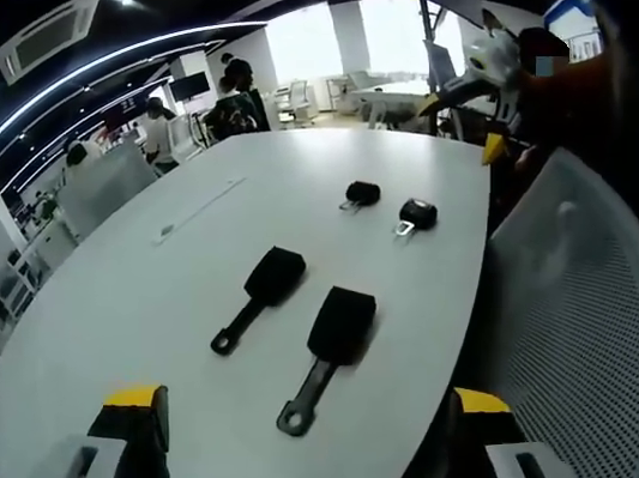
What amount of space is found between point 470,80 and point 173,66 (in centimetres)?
517.0

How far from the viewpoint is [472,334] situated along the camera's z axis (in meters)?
0.238

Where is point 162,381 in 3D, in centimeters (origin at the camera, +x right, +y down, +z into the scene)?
(-18.5, 16.4, 22.2)

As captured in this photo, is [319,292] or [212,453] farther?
[319,292]

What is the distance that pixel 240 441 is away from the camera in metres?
0.169

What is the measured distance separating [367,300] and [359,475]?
0.166m

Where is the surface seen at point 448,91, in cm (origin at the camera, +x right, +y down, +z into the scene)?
(19.3, -22.4, 29.8)

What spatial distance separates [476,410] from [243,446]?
0.204m

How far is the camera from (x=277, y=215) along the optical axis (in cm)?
44.6

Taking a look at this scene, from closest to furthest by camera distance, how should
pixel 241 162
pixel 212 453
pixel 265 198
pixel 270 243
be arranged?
1. pixel 212 453
2. pixel 270 243
3. pixel 265 198
4. pixel 241 162

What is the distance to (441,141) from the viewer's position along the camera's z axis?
0.636 m

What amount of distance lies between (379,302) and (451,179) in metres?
0.341

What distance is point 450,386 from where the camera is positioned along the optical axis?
0.191 metres

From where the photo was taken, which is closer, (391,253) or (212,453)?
(212,453)

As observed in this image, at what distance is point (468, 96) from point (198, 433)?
21.42 inches

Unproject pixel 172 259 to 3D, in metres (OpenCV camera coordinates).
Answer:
(-0.266, 0.032, 0.405)

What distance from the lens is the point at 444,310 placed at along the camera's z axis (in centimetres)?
24.8

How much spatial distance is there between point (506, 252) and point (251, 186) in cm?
52.0

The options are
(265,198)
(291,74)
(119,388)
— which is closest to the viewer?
(119,388)

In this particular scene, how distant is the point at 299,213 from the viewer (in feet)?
1.432

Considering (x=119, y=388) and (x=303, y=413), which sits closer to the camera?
(x=303, y=413)

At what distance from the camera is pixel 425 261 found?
308 millimetres

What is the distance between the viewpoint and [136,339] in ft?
0.900
